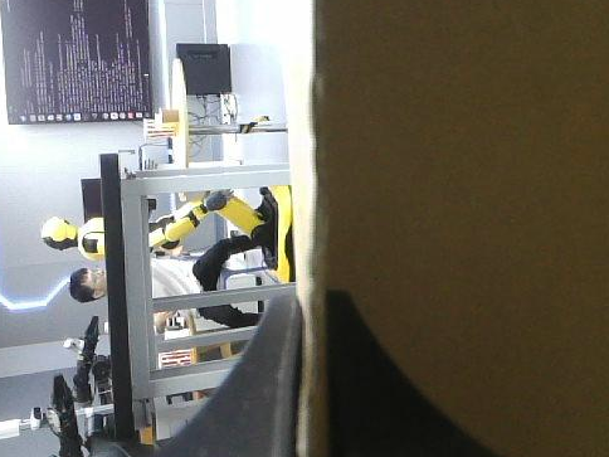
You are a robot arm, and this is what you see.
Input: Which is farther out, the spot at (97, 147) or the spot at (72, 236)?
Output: spot at (97, 147)
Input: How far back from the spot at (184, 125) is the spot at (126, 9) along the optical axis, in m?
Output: 1.50
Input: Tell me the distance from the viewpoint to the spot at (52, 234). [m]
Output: 3.18
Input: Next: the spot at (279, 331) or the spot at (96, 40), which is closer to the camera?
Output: spot at (279, 331)
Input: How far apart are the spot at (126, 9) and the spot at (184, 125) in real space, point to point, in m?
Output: 2.04
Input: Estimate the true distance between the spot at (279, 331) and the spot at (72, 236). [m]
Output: 3.32
